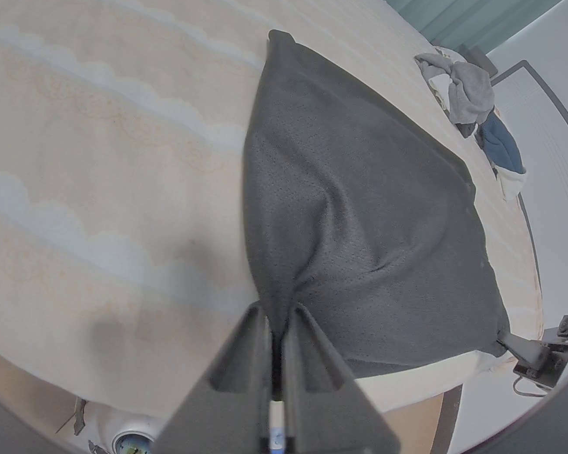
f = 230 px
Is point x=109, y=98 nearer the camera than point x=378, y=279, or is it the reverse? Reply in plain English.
Pretty sure it's point x=109, y=98.
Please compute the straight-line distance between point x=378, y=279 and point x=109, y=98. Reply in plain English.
179 millimetres
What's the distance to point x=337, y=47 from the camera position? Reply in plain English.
The camera is 214 millimetres from point x=337, y=47.
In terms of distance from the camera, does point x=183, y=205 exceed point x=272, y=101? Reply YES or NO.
NO
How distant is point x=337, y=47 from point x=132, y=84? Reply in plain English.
Roughly 240 millimetres in a straight line.
